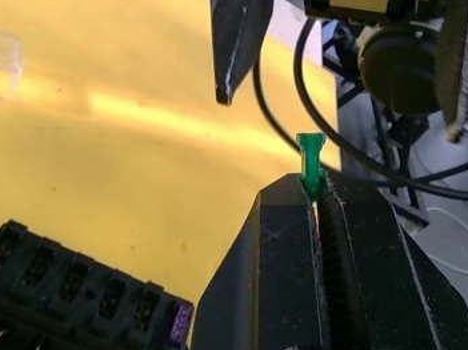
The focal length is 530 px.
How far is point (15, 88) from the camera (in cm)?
30.8
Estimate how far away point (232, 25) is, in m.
0.137
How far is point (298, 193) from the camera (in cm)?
8.3
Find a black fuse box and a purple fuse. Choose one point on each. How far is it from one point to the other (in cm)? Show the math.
Black fuse box: pixel (35, 306), depth ≈ 19.3 cm
Purple fuse: pixel (180, 329), depth ≈ 21.3 cm
Gap in the image plane ≈ 5.3 cm
Depth gap = 21.3 - 19.3 = 2.0 cm
Distance = sqrt(gap in the image plane^2 + depth gap^2) = sqrt(5.3^2 + 2.0^2) = 5.7 cm
